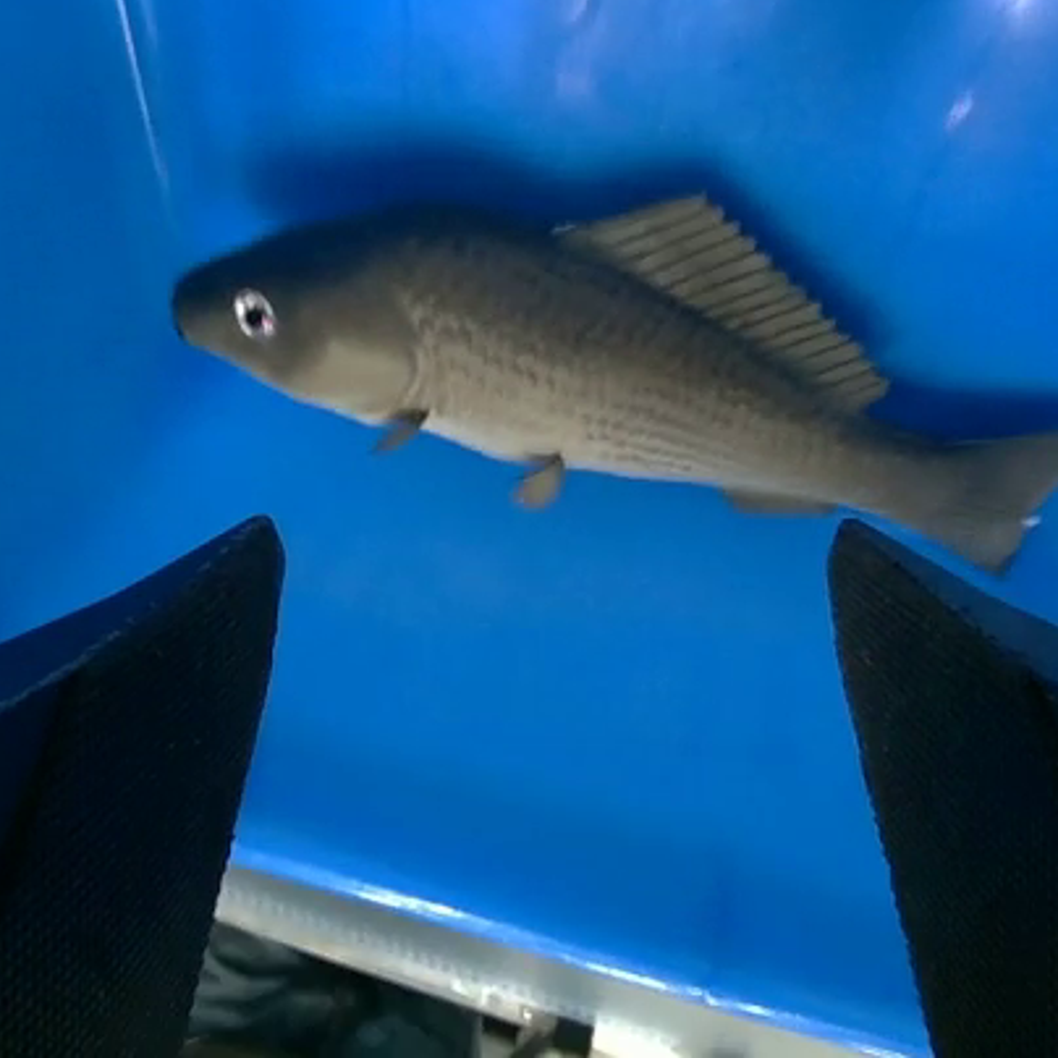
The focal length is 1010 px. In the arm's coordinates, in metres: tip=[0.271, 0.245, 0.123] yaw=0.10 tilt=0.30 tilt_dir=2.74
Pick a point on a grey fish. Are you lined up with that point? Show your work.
Grey fish: pixel (635, 344)
Going straight down, the gripper lands at: (650, 229)
Gap right in the image ≈ 0.000 m
Gap up in the image ≈ -0.021 m
Image right, in the arm's axes = (cos(yaw), sin(yaw)) = (cos(0.10), sin(0.10)) = (0.995, 0.100)
Image up, in the arm's axes = (-sin(yaw), cos(yaw)) = (-0.100, 0.995)
Move = gap right × image right + gap up × image up = 0.000 × (0.995, 0.100) + (-0.021) × (-0.100, 0.995) = (0.002, -0.021) m
New position = tip + move = (0.271, 0.245) + (0.002, -0.021) = (0.273, 0.224) m
Distance to move = √(0.002² + (-0.021)²) = 0.021 m
Lined up (within 0.02 m)? 0.021 ≥ 0.02, so no
